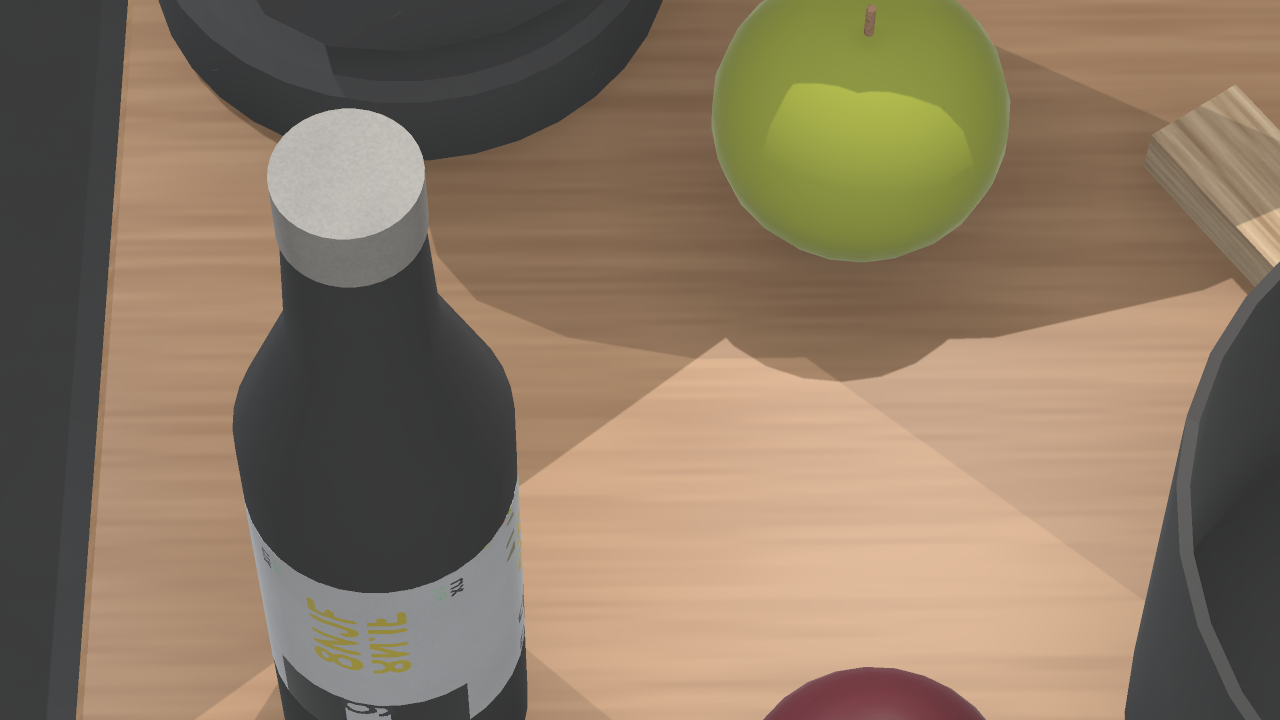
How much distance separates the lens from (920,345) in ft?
3.044

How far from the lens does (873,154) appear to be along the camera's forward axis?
2.907ft

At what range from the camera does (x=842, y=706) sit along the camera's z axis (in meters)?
0.805

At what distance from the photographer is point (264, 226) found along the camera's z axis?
945 mm

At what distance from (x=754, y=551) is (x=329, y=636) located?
0.491 ft

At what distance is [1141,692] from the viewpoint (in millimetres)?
837

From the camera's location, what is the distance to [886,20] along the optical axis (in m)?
0.894

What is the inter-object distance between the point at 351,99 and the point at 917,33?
15.0 centimetres

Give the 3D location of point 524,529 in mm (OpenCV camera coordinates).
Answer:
(-29, 43, 899)

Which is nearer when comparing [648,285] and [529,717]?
[529,717]

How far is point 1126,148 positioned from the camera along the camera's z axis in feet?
3.150

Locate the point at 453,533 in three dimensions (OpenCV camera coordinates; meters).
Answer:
(-0.039, 0.037, 0.749)

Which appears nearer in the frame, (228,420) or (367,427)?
(367,427)

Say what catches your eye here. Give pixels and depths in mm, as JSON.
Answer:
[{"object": "bottle", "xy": [378, 451], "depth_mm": 725}]

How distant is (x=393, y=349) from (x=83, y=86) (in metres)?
1.232

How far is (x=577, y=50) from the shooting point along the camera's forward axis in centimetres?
93.8

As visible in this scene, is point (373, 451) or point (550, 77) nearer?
point (373, 451)

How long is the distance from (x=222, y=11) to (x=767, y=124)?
0.501 ft
